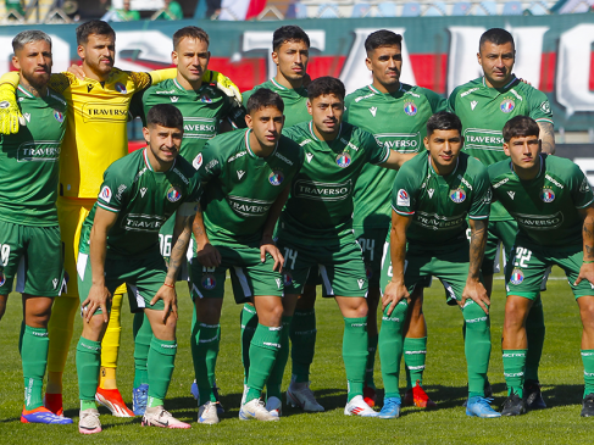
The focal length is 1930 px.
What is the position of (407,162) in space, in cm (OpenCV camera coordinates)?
(77, -42, 1344)

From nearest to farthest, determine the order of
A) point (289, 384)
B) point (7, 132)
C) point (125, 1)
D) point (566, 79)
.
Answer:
point (7, 132) → point (289, 384) → point (566, 79) → point (125, 1)

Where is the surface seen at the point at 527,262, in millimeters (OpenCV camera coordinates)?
(1665, 291, 13919)

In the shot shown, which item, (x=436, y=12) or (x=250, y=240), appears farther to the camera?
(x=436, y=12)

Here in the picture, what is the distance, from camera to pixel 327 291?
1415cm

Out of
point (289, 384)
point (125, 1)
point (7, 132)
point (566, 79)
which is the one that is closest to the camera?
point (7, 132)

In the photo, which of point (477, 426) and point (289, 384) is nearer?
point (477, 426)

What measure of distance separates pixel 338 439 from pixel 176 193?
203cm

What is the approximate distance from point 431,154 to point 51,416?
317cm

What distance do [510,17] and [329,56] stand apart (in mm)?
4769

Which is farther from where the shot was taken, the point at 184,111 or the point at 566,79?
the point at 566,79

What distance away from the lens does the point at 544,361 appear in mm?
18206

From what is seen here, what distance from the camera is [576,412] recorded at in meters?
13.5

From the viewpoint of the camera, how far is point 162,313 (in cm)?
1281

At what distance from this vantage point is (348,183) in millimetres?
13855

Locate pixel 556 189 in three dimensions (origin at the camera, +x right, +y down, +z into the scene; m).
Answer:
(1.79, -0.23, 13.31)

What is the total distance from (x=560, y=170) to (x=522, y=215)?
1.94 feet

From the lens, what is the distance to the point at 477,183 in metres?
13.4

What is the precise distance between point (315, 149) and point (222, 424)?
2.12 meters

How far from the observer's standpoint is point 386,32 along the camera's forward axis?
15.0 metres

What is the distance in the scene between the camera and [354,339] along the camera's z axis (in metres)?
13.7

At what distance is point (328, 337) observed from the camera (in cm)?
2121

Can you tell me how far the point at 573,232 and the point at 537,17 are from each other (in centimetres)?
3409
